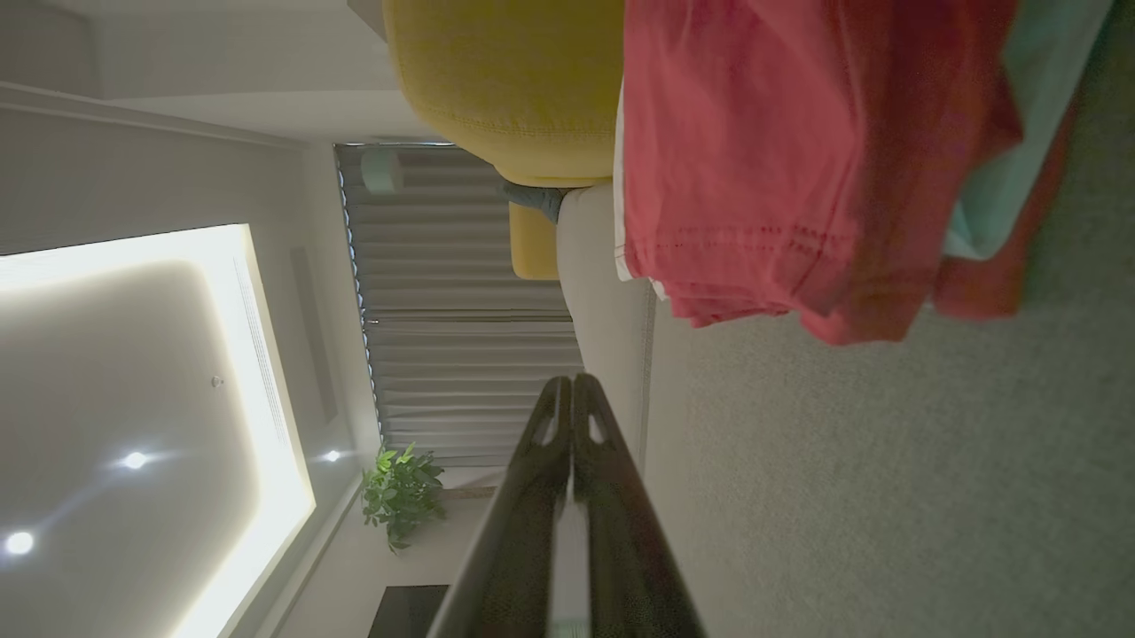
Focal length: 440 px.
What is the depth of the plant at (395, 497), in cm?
340.7
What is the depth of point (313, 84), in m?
1.59
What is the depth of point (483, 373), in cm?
411.5
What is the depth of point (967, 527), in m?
0.12
